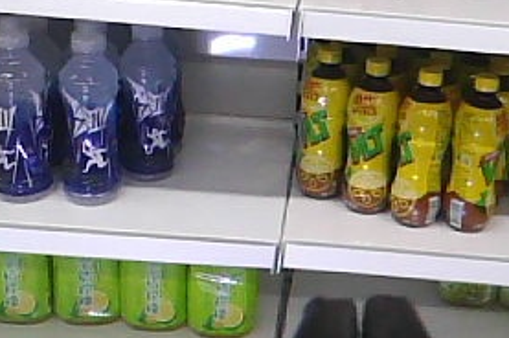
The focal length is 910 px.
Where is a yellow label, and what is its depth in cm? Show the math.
Position in the image: (478, 127)
Opposite edges: (471, 202), (481, 109)
Apparent size = √((481 − 471)² + (202 − 109)²) = 94 px
Physical size ≈ 12.1 cm
Distance = focal length × physical size ÷ apparent size = 910 × 12.1 ÷ 94 = 117.1 cm
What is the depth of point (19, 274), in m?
1.278
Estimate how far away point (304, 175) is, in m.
1.204
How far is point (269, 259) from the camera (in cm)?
110.4
